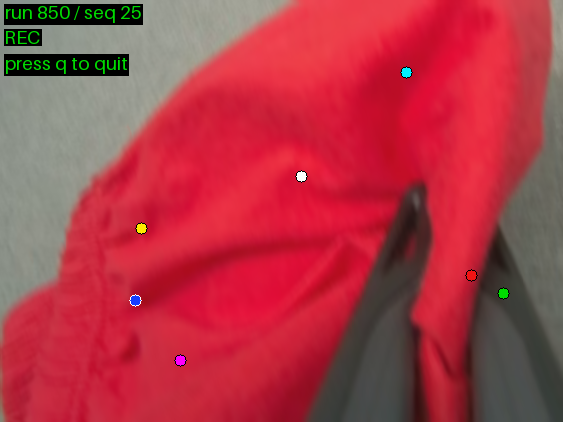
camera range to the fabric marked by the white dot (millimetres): 139
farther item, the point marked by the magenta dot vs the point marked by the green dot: point marked by the magenta dot
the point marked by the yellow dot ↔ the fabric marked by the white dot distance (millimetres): 59
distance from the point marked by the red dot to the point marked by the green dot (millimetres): 5
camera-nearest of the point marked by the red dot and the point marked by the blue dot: point marked by the red dot
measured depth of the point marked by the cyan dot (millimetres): 105
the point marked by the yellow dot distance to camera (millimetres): 173
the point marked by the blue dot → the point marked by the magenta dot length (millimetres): 28
